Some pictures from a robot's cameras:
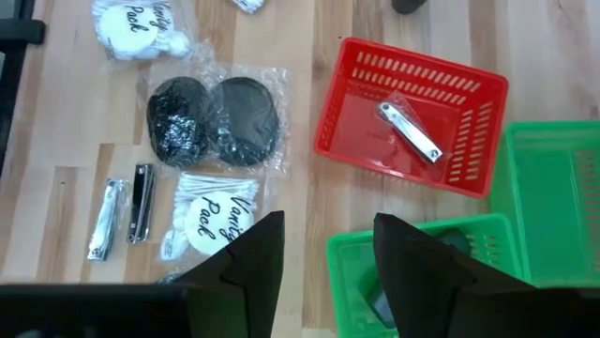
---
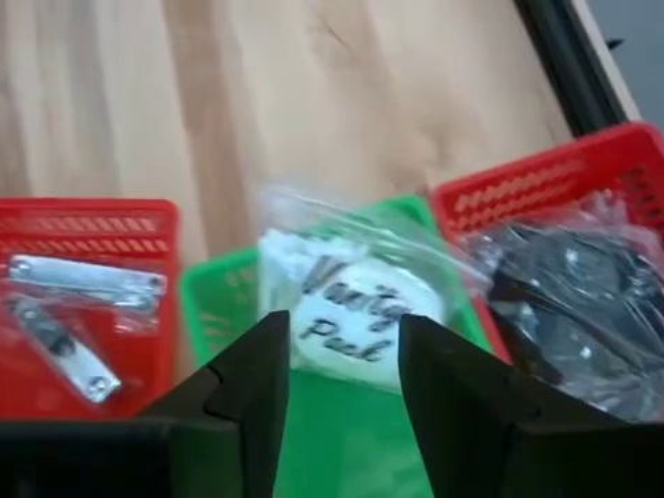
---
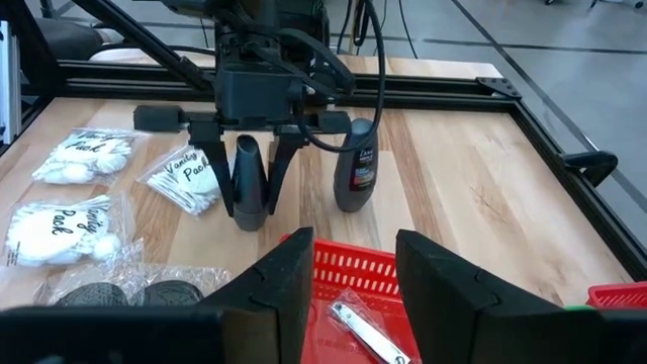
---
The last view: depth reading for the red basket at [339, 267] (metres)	0.299
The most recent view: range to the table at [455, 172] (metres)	0.446
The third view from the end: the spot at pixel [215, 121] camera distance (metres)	0.306
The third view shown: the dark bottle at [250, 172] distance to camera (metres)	0.293
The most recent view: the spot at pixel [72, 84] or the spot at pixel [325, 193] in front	spot at pixel [325, 193]
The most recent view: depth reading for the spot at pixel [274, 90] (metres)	0.252
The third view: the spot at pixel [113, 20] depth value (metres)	0.415
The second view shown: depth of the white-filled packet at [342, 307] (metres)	0.180
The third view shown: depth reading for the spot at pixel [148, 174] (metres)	0.396
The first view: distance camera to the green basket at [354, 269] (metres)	0.295
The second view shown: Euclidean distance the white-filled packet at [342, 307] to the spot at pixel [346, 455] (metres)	0.091
